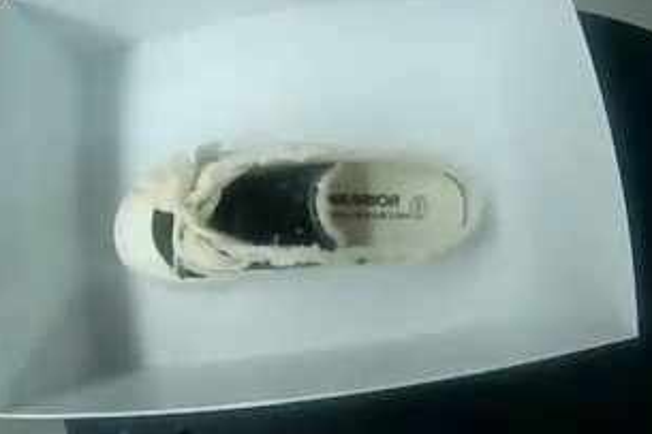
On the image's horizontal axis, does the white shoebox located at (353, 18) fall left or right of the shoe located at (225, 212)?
right

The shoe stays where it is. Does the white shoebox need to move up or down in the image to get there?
down

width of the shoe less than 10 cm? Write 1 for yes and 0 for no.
1

